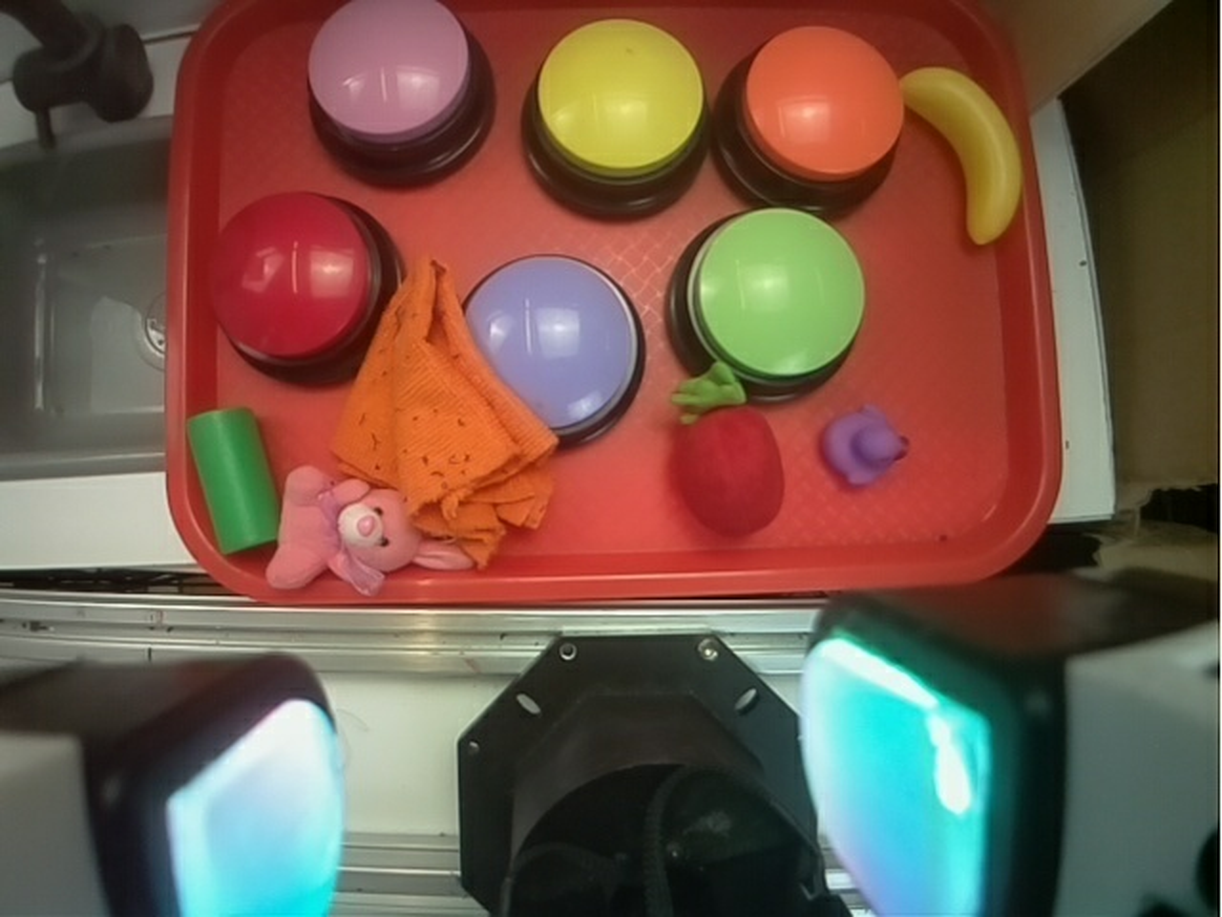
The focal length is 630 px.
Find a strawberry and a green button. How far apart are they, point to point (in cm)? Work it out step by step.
Strawberry: at (730, 465), depth ≈ 25.1 cm
Green button: at (774, 293), depth ≈ 25.8 cm
Gap in the image plane ≈ 7.4 cm
Depth gap = 25.8 - 25.1 = 0.7 cm
Distance = sqrt(gap in the image plane^2 + depth gap^2) = sqrt(7.4^2 + 0.7^2) = 7.4 cm
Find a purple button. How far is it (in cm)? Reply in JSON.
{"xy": [390, 67], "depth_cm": 26.2}
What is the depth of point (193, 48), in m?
0.284
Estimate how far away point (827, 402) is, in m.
0.292
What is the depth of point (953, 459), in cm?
29.3
